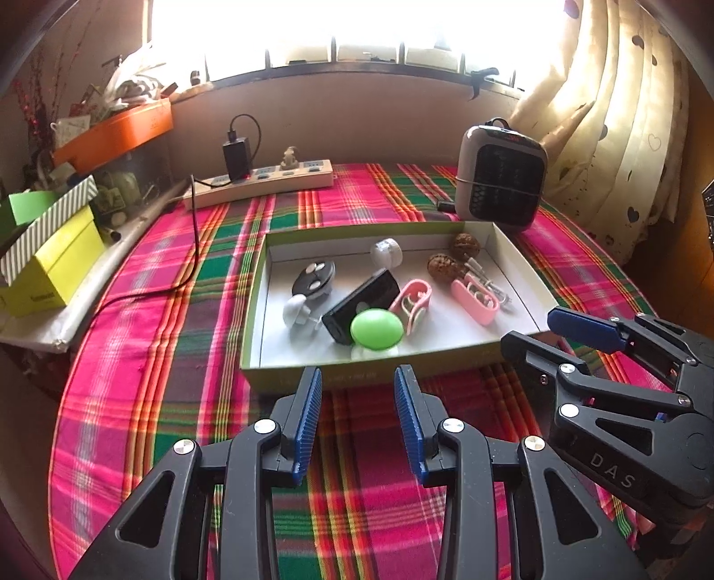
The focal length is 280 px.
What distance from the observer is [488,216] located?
0.300 metres

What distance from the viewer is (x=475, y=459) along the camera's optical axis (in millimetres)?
61

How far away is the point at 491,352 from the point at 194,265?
0.964 ft

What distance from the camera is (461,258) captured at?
26.2 cm

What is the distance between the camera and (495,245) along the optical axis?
262mm

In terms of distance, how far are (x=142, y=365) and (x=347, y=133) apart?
1.771 feet

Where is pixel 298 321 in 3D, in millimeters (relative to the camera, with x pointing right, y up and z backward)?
(-42, -13, -197)

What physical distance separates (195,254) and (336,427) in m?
0.237

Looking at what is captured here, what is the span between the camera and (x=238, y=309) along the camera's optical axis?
0.224 m

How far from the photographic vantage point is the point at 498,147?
0.243 meters

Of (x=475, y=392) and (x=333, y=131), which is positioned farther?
(x=333, y=131)

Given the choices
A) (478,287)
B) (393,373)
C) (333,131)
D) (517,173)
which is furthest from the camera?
(333,131)

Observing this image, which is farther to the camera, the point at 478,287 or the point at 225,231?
the point at 225,231

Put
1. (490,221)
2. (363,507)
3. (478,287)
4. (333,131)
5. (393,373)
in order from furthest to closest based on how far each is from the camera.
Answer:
(333,131) > (490,221) > (478,287) > (393,373) > (363,507)

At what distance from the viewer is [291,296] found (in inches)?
9.10

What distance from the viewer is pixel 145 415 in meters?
0.148

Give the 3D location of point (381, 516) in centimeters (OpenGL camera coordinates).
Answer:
(1.4, -11.7, -11.8)

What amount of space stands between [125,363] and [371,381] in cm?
21.6

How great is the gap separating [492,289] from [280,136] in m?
0.506

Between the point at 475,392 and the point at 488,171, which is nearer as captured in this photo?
the point at 475,392

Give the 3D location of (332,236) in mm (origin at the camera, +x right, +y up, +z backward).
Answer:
(-22, 63, -252)

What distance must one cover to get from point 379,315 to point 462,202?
216mm

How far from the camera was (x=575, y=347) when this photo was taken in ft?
0.628
